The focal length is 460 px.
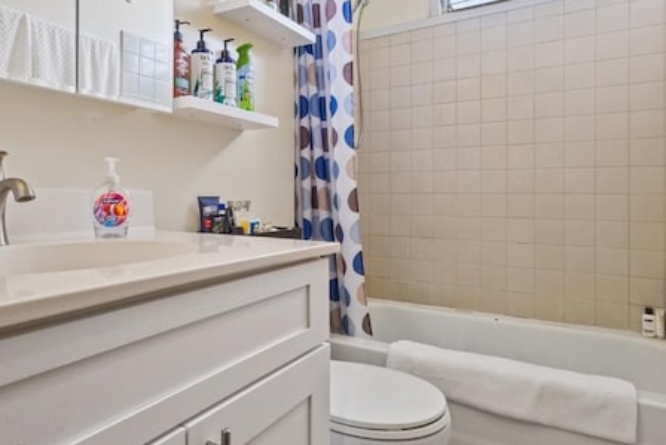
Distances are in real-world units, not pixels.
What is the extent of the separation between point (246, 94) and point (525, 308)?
1594mm

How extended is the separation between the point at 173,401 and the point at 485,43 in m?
2.22

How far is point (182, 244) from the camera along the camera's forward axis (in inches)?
38.1

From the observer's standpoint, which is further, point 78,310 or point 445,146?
point 445,146

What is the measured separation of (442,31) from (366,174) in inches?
32.4

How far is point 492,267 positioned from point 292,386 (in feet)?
5.45

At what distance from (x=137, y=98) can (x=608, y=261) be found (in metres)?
1.98

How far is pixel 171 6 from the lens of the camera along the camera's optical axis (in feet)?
4.36

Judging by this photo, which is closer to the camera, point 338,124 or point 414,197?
point 338,124

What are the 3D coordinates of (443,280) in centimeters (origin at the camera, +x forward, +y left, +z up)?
(241, -54, -29)

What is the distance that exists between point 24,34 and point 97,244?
50 cm

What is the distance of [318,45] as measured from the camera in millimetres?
1928

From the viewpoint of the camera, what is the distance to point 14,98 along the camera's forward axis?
0.95 meters

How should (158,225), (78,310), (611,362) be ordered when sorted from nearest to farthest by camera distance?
(78,310) < (158,225) < (611,362)

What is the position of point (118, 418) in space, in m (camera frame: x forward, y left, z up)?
(0.53, 0.25, -0.23)

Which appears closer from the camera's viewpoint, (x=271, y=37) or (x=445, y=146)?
(x=271, y=37)

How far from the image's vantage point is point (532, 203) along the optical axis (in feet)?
7.27

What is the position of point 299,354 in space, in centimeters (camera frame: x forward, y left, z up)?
(90, 7, -25)

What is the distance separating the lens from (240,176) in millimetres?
1730

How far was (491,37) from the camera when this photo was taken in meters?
2.27

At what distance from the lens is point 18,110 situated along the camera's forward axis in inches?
38.0

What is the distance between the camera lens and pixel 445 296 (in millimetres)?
2409

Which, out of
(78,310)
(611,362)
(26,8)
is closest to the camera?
(78,310)
